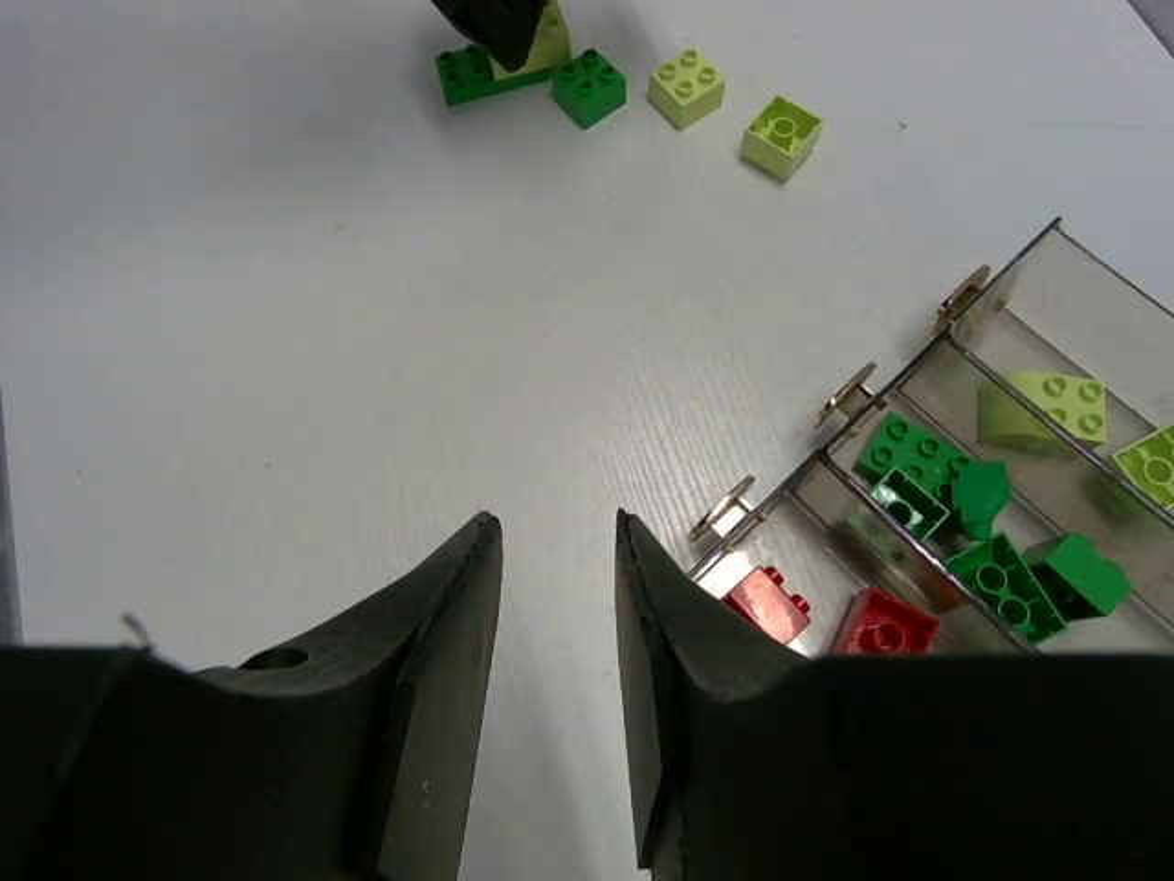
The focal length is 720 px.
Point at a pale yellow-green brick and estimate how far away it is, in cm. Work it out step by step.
Position in the image: (686, 87)
Endpoints: (662, 113), (711, 64)
Span in pixels = √((711 − 662)² + (113 − 64)²) = 69 px
Real span ≈ 3.8 cm
Distance from the camera = focal length × real span ÷ span in pixels = 720 × 3.8 ÷ 69 = 39.7 cm
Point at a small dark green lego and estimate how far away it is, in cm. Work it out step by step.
Position in the image: (589, 87)
Endpoints: (564, 64), (611, 110)
Span in pixels = √((611 − 564)² + (110 − 64)²) = 66 px
Real span ≈ 3.8 cm
Distance from the camera = focal length × real span ÷ span in pixels = 720 × 3.8 ÷ 66 = 41.5 cm
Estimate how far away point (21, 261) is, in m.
0.419
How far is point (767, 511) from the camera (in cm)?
32.7
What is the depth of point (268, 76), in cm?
45.2
